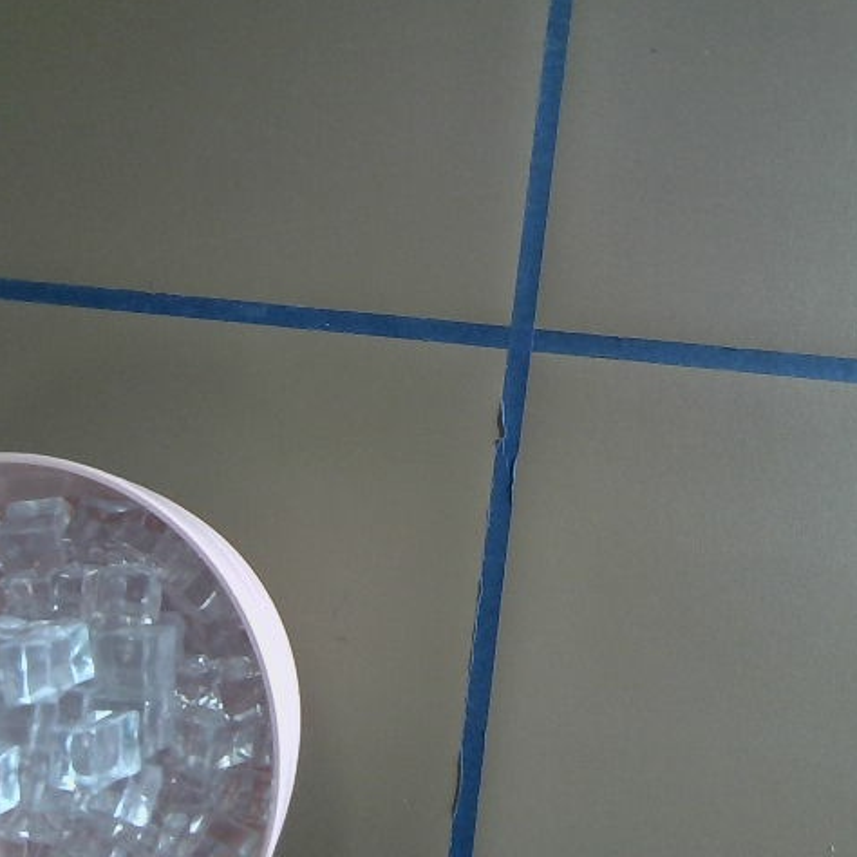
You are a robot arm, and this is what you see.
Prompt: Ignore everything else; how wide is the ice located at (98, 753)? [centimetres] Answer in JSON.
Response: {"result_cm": 3.1}

